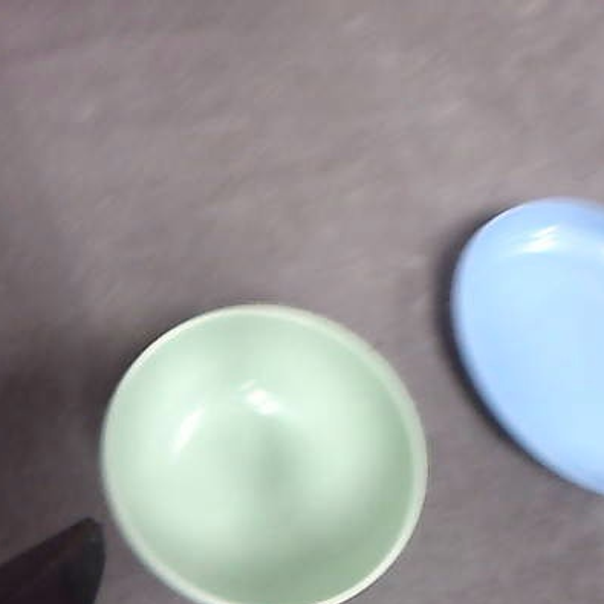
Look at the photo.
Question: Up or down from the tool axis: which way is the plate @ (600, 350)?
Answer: Shift down.

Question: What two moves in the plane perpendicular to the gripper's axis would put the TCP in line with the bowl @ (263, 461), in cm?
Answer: Shift 5cm to the left and 9cm down.

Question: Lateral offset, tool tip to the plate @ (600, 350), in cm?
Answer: Approximately 15cm to the right.

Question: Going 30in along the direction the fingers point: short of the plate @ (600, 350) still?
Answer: no

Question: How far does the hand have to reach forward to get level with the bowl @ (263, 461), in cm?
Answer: The bowl @ (263, 461) is 20cm ahead.

